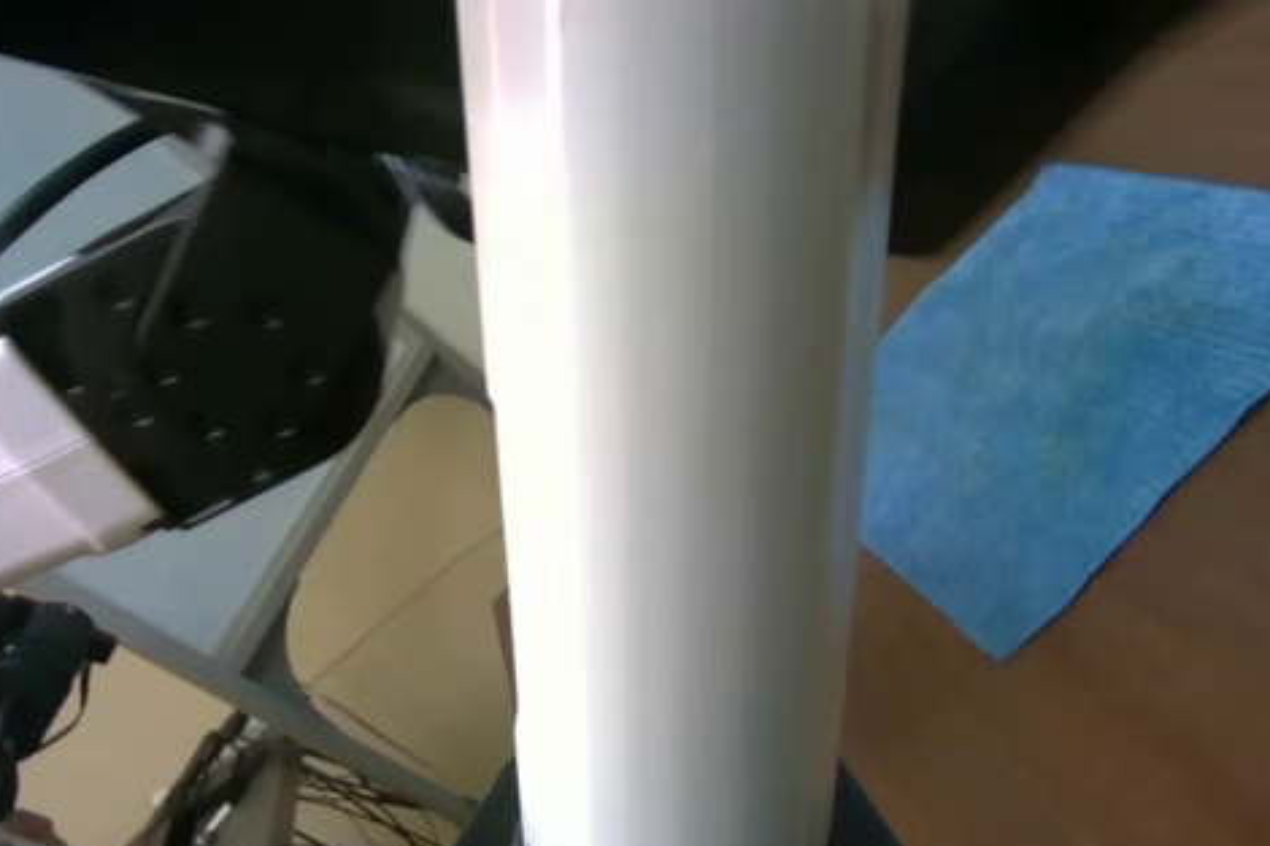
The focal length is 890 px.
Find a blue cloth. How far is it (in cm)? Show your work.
Position in the image: (1149, 293)
Edges: (883, 555), (1258, 189)
Apparent size = sqrt((1258 - 883)^2 + (555 - 189)^2) = 524 px
Physical size: about 30.4 cm
Distance = focal length * physical size / apparent size = 890 * 30.4 / 524 = 51.6 cm
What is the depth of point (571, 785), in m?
0.061
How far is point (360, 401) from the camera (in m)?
0.200
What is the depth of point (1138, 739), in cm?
38.0
